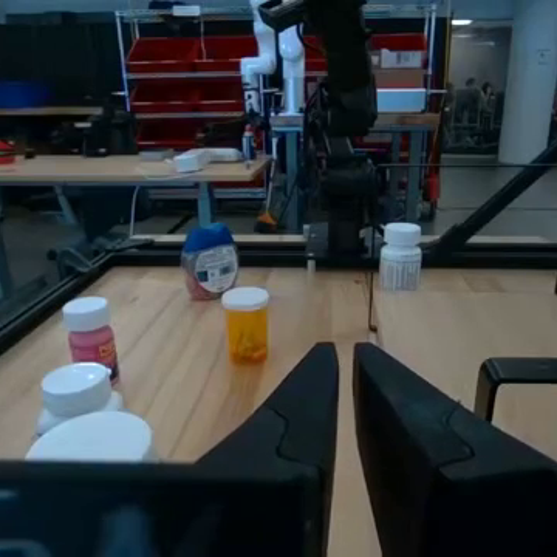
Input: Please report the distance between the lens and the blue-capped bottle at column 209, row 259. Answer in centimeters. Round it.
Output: Approx. 63cm
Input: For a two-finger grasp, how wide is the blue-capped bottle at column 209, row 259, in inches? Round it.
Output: Approx. 3in
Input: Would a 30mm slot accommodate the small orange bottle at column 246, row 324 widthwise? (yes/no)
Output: No
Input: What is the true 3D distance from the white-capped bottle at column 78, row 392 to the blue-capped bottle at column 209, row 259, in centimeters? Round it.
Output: Approx. 35cm
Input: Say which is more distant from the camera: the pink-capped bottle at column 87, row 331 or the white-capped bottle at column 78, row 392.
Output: The pink-capped bottle
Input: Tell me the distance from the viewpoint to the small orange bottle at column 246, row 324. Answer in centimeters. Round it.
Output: Approx. 48cm
